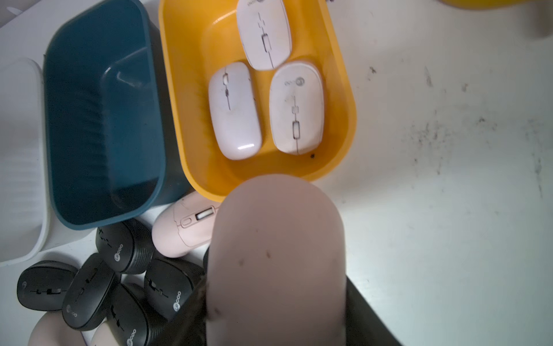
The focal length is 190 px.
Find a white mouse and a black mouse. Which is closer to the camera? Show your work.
White mouse: pixel (262, 18), depth ≈ 21.6 cm
Black mouse: pixel (87, 300), depth ≈ 25.0 cm
Compare the depths: 21.6 < 25.0
Closer to the camera: white mouse
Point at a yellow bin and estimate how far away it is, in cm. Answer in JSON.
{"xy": [200, 36], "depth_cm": 25.8}
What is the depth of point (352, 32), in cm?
22.2
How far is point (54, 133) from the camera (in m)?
0.24
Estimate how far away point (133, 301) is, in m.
0.24
